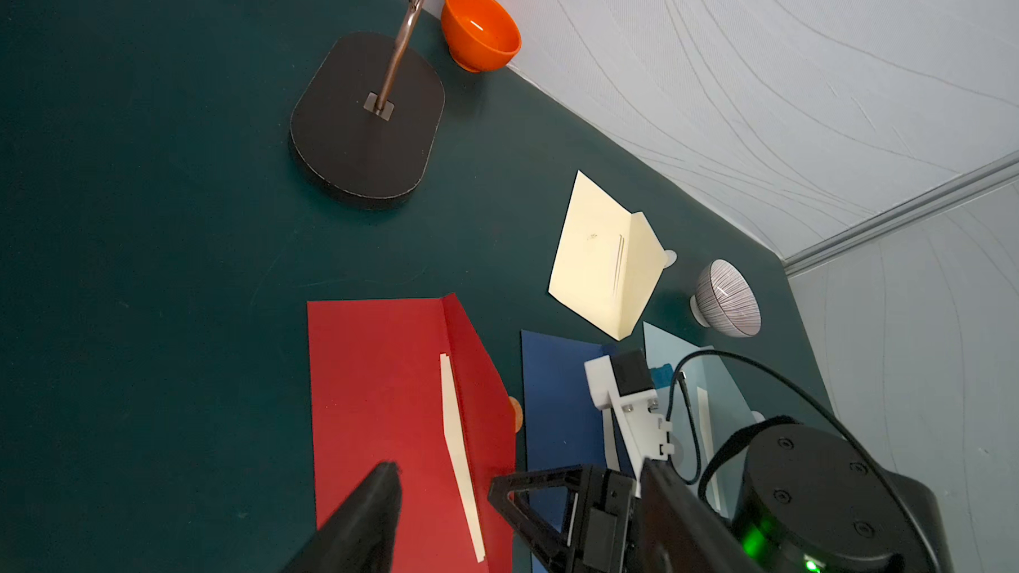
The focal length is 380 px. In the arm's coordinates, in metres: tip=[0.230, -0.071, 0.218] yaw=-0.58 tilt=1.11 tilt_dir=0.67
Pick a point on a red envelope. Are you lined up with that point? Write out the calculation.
Red envelope: at (377, 343)
Spot straight below the gripper: (350, 505)
Error right in the image ≈ -0.003 m
Error up in the image ≈ 0.105 m
Image right, in the arm's axes = (cos(yaw), sin(yaw)) = (cos(-0.58), sin(-0.58)) = (0.836, -0.548)
Image up, in the arm's axes = (-sin(yaw), cos(yaw)) = (0.548, 0.836)
Move = error right · image right + error up · image up = -0.003 · (0.836, -0.548) + 0.105 · (0.548, 0.836) = (0.055, 0.089) m
Target = tip + move = (0.230, -0.071) + (0.055, 0.089) = (0.285, 0.018) m
Length of the move = √(0.055² + 0.089²) = 0.105 m
Lined up (within 0.02 m)? 0.105 ≥ 0.02, so no
